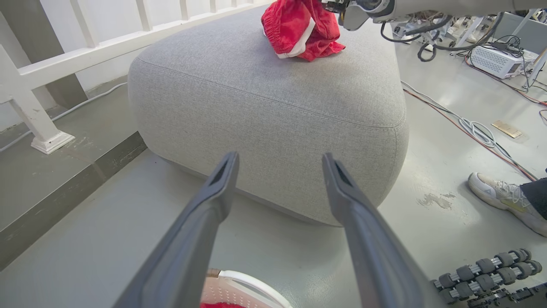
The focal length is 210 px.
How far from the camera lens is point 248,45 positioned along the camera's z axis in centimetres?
39.2

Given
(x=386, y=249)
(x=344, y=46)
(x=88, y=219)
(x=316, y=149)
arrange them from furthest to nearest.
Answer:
(x=88, y=219)
(x=344, y=46)
(x=316, y=149)
(x=386, y=249)

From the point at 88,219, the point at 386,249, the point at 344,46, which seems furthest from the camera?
the point at 88,219

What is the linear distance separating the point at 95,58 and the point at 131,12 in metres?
0.398

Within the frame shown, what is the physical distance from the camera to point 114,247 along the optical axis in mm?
423

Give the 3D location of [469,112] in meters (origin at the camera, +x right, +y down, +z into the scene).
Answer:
(1.066, -0.187, 1.091)

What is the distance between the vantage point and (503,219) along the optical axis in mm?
591

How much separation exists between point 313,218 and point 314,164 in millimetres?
142

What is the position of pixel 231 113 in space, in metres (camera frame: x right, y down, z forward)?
(-0.066, -0.054, 0.333)

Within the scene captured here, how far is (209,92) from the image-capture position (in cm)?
33.9

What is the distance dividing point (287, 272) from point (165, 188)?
0.365 m

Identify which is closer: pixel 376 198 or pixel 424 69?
pixel 376 198

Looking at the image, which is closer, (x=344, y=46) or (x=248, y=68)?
(x=248, y=68)

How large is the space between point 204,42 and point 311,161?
299 mm

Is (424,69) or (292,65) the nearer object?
(292,65)

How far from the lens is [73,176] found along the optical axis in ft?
1.472

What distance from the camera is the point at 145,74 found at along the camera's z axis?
0.370m

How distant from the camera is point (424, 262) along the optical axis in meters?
0.469

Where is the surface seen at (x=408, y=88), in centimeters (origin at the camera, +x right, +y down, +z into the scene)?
(79.5, -34.0, 120.3)

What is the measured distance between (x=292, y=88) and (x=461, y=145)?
0.937 m

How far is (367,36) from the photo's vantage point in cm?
50.7

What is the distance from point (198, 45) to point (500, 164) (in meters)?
1.159

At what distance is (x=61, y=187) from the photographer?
0.430 metres
